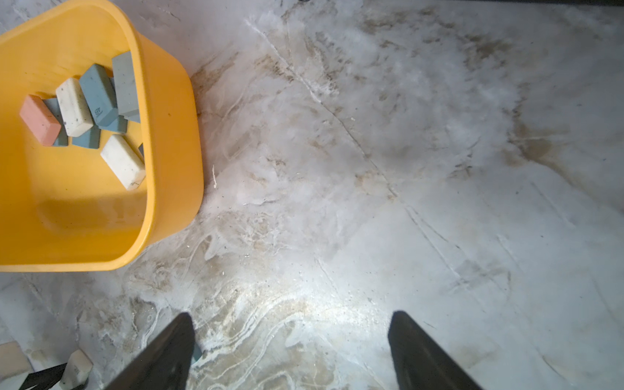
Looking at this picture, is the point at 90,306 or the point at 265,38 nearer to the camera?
the point at 265,38

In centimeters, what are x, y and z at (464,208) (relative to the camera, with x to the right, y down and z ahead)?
(9.4, 0.7, 16.3)

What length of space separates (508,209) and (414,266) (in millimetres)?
63

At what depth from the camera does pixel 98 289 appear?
9.78 inches

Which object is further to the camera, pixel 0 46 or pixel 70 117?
pixel 70 117

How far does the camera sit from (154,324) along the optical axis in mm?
233

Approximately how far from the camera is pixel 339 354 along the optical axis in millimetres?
191

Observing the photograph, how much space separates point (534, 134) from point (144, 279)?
12.54 inches

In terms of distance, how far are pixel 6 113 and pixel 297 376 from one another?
1.194 ft

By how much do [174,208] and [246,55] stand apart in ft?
0.396

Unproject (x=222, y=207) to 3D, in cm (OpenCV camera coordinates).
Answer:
(-7.6, 1.0, 20.4)

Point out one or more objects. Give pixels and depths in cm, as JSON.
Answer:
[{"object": "storage box", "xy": [169, 156], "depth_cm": 15.4}]

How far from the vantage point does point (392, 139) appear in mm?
168

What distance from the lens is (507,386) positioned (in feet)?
0.550

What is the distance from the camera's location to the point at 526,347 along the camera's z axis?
0.163 m

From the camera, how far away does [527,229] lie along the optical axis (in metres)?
0.157

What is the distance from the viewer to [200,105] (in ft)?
0.655

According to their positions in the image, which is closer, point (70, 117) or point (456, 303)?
point (456, 303)
